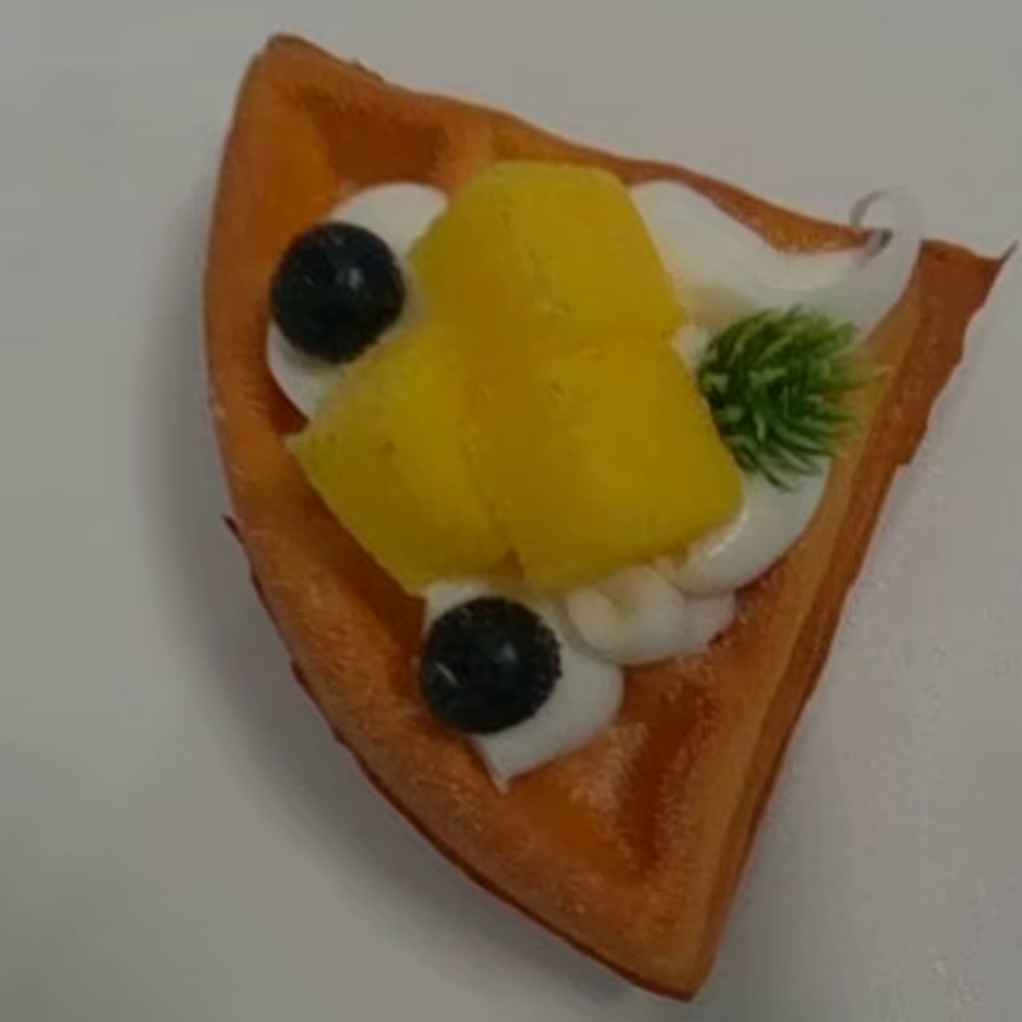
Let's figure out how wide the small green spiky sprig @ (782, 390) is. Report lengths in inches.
About 0.6 inches across.

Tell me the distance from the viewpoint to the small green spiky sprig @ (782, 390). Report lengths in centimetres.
Looks like 14.6 centimetres.

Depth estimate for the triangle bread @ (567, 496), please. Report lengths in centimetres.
The depth is 13.9 centimetres.

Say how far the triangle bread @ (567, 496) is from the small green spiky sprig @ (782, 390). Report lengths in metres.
The distance is about 0.025 metres.

